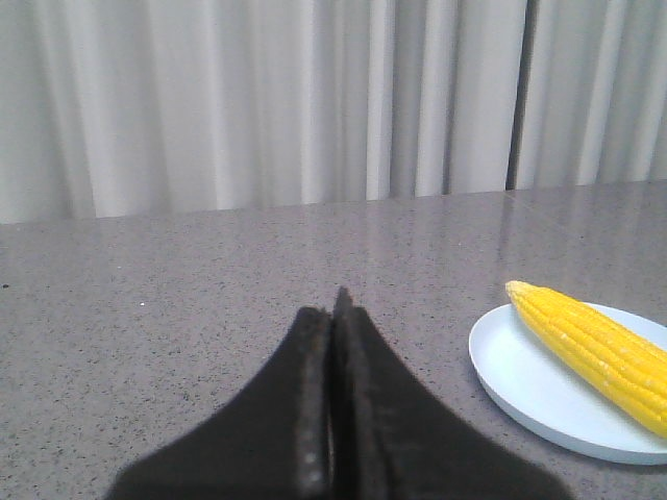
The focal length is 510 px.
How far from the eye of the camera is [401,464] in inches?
2.43

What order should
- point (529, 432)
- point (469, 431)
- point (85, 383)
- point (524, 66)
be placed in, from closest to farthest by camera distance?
point (469, 431)
point (529, 432)
point (85, 383)
point (524, 66)

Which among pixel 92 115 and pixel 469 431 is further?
pixel 92 115

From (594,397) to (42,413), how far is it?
0.403 meters

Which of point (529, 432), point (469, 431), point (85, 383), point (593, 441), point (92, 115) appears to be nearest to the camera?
point (469, 431)

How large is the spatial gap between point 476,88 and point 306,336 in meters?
0.787

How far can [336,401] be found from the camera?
10.4 cm

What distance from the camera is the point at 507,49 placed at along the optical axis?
781mm

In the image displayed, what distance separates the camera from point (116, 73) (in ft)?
2.299

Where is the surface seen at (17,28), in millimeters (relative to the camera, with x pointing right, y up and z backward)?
(-415, 260, -673)

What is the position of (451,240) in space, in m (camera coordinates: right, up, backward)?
(0.153, -0.017, -0.666)

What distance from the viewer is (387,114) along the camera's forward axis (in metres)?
0.782

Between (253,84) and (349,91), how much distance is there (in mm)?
145

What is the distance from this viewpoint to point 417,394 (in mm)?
81

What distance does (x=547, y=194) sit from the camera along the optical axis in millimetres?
841

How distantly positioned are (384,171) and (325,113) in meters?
0.133

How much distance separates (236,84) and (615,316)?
55.4 cm

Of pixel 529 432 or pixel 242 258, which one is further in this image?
pixel 242 258

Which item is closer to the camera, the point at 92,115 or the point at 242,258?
the point at 242,258

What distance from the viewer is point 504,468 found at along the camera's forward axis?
6.1 cm

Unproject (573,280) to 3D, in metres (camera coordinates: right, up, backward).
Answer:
(0.258, -0.058, -0.555)

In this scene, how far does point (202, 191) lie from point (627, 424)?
0.622 metres

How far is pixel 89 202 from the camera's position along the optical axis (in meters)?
0.770
